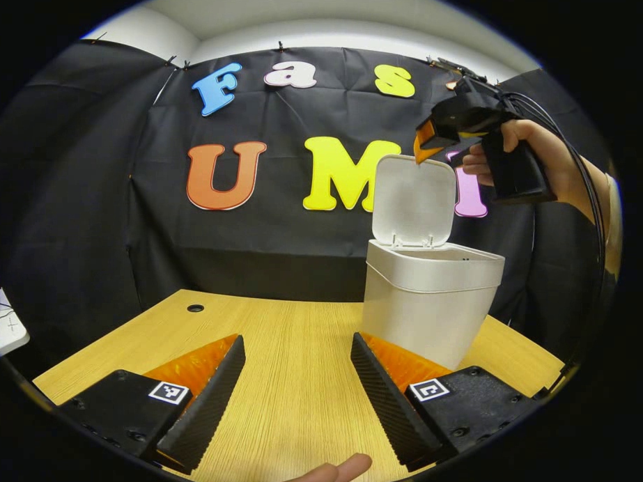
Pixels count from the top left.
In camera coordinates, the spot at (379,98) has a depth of 72 cm.
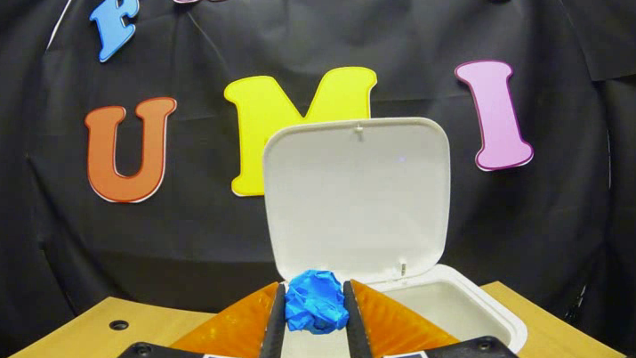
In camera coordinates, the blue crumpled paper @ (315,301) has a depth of 13 cm.
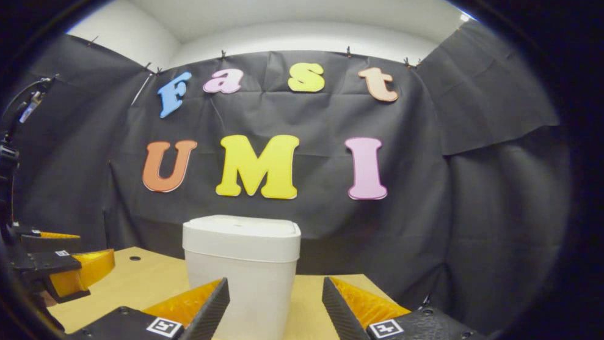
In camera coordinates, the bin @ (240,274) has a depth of 24 cm.
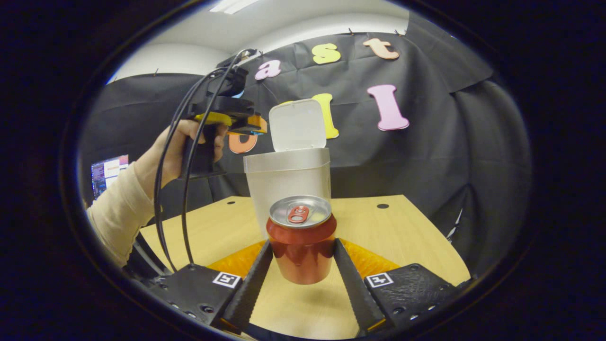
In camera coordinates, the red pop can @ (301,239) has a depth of 10 cm.
